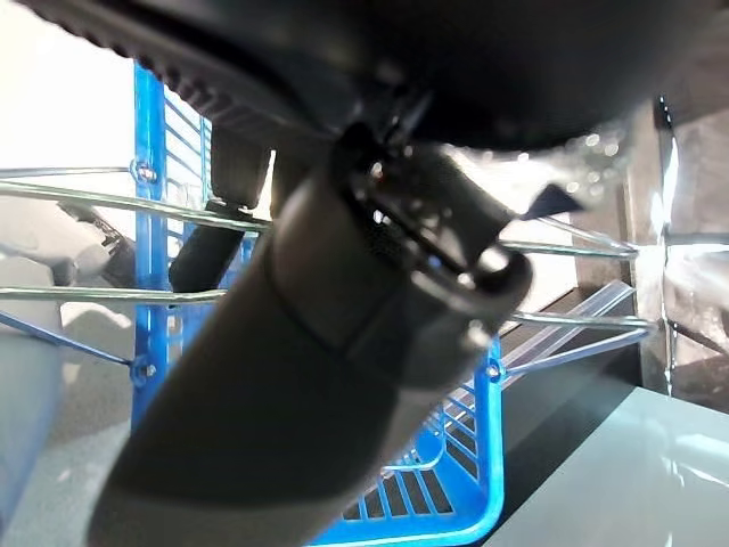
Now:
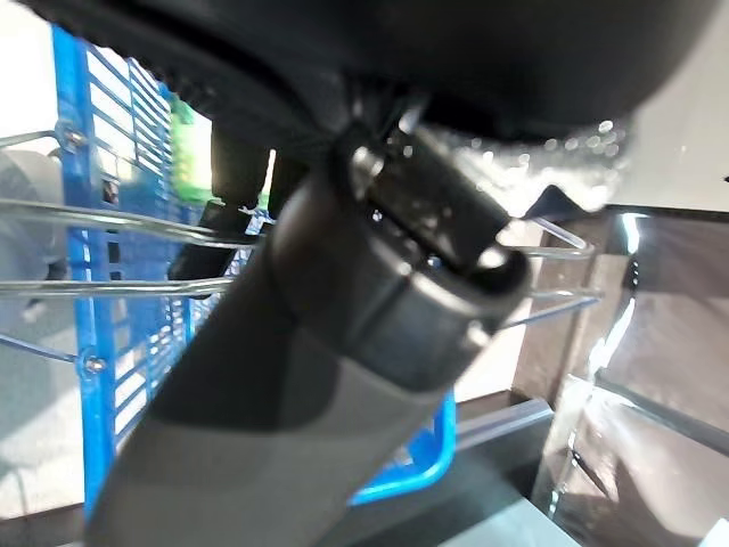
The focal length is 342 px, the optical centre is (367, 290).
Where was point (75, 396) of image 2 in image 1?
hidden
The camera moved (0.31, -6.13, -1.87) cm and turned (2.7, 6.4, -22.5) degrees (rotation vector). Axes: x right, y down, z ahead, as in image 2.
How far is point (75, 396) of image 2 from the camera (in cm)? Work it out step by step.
Same point in image 1: hidden, so can't triangulate
Estimated depth: about 47.2 cm
